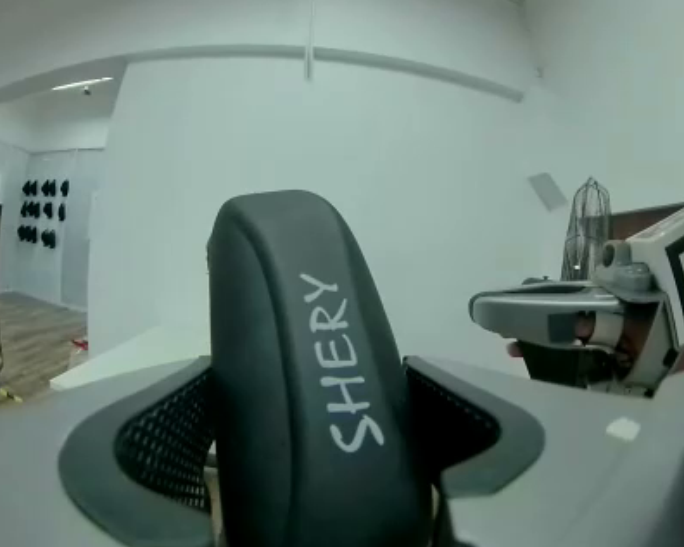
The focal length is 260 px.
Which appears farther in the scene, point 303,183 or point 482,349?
point 482,349

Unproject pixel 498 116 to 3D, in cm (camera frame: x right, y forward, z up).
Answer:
(89.5, 120.3, 83.5)

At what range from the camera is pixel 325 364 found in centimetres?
8.3

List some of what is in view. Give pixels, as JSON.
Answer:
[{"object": "case", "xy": [313, 404]}]

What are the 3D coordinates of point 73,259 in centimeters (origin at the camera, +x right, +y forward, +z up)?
(-369.3, 251.8, 7.5)

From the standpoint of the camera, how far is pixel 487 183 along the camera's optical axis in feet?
3.971

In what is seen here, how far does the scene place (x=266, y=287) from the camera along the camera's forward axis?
94 mm

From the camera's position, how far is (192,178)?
991mm

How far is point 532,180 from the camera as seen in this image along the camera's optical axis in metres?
1.235

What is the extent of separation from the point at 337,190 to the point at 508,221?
0.902 m

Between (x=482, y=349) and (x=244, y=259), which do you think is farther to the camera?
(x=482, y=349)

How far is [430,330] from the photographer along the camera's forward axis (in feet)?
3.937

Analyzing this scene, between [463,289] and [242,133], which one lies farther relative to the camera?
[463,289]

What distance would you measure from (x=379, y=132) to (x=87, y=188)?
3.923m

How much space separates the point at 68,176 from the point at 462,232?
474.1cm

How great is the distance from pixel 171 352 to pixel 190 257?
0.418 meters

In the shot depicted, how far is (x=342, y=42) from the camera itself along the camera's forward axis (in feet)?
3.251

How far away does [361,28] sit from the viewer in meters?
1.003
